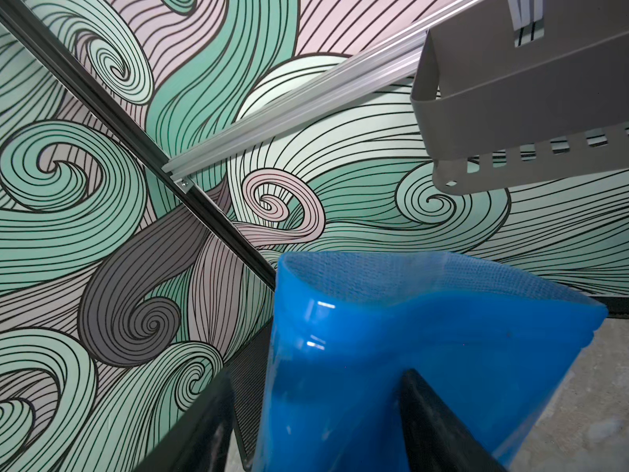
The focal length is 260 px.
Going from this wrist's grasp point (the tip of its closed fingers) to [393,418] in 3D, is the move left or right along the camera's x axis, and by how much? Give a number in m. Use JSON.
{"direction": "right", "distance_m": 0.027}

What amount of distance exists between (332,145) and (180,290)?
402 mm

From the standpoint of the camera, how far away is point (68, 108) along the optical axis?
41.6 centimetres

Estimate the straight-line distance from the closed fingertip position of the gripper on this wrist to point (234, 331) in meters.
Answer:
0.576

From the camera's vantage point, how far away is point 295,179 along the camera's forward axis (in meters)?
0.440

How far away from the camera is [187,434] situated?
6.8 cm

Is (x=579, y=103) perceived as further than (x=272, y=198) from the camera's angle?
No

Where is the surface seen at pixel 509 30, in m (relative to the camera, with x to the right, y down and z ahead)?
(0.144, -0.142, 0.196)

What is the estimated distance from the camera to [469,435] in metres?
0.068

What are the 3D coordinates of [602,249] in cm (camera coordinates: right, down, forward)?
(36.4, 1.6, 33.7)

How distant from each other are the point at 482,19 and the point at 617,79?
130 millimetres

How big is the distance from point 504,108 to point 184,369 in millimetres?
610

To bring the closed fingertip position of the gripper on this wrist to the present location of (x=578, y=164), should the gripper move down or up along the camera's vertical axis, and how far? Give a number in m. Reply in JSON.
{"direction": "up", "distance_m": 0.085}

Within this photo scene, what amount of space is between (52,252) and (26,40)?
279 mm

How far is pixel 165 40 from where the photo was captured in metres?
0.342

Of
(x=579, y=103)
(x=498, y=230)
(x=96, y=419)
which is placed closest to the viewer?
(x=579, y=103)

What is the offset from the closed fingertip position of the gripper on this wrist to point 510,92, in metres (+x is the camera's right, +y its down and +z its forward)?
(0.091, -0.112, 0.028)

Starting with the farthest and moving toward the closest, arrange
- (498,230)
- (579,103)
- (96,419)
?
(96,419) > (498,230) > (579,103)

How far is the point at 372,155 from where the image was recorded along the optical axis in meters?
0.361

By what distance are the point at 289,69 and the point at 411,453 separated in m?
0.344

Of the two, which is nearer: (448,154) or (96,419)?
(448,154)

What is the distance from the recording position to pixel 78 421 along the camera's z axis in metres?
0.402

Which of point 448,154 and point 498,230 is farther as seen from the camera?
point 498,230

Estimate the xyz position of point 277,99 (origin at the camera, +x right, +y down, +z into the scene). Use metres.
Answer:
(-0.048, -0.167, 0.346)

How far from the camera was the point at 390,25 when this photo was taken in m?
0.252

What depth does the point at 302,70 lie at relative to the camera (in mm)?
309

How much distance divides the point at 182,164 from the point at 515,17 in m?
0.464
